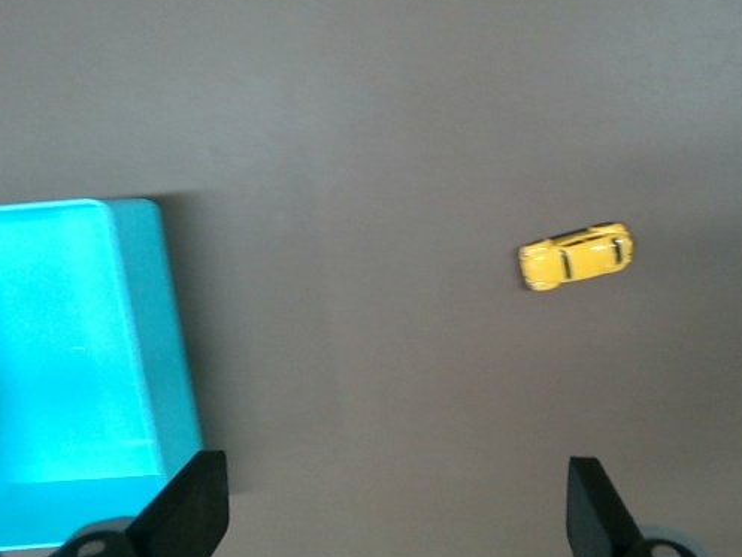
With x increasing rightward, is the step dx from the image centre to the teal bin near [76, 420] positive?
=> no
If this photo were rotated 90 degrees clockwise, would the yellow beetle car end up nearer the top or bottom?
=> bottom
